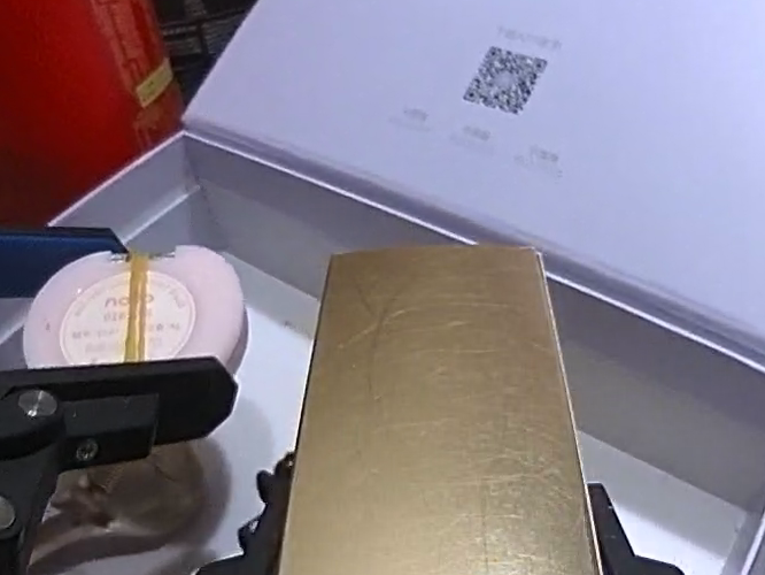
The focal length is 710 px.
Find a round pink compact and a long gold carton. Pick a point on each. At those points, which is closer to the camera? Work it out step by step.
Round pink compact: at (132, 308), depth ≈ 15.2 cm
Long gold carton: at (442, 507), depth ≈ 9.4 cm
Comparison: 9.4 < 15.2
Closer to the camera: long gold carton
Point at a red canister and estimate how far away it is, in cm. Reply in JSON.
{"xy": [31, 32], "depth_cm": 19.7}
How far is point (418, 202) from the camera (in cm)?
18.8
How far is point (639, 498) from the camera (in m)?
0.18
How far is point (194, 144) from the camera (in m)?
0.23
